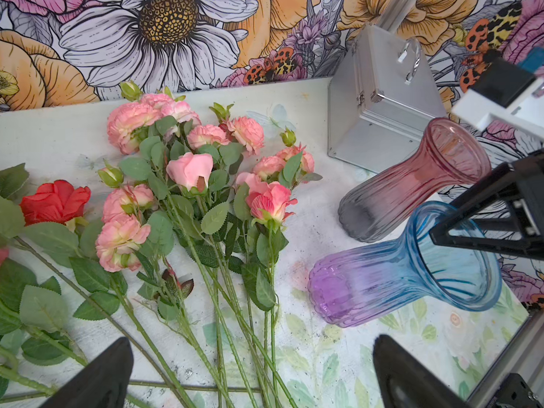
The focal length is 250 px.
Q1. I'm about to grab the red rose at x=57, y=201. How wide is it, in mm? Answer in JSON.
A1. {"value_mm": 54}

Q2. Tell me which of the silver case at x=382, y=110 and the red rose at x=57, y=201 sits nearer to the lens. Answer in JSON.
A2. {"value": "red rose"}

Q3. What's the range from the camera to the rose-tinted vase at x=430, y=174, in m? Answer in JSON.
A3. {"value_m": 0.327}

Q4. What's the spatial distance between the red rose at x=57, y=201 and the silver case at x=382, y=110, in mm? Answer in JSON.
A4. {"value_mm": 530}

